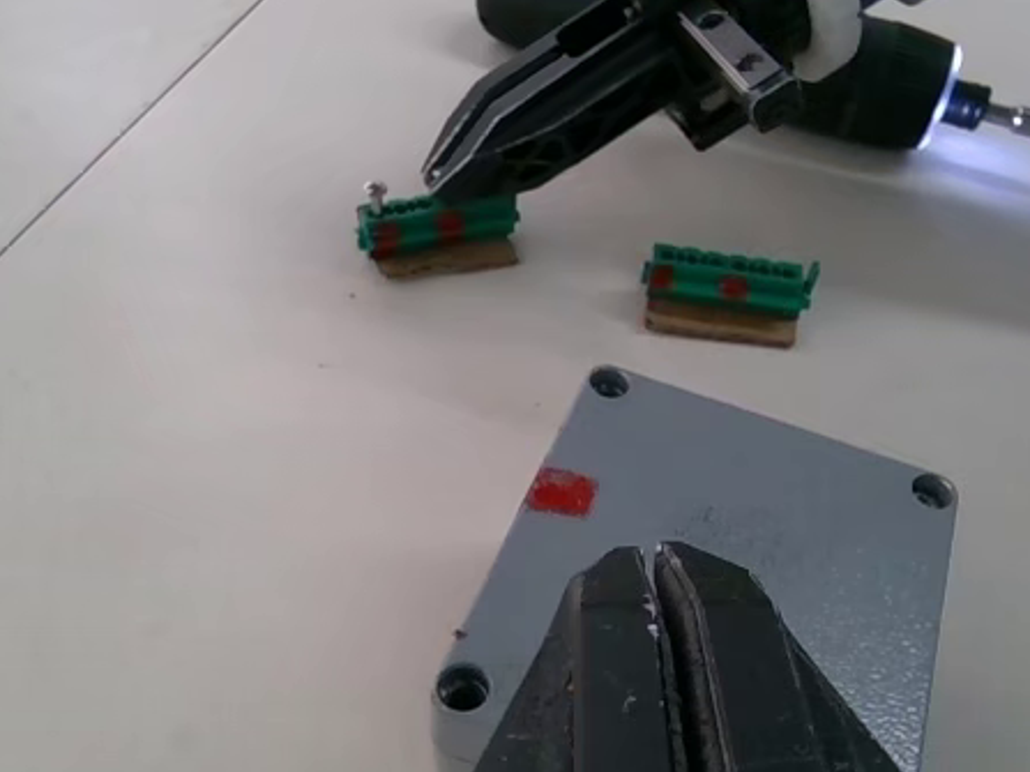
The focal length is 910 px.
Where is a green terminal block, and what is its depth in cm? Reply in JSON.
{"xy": [687, 275], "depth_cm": 24.2}
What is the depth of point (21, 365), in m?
0.223
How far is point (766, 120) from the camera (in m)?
0.219
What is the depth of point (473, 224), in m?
0.250
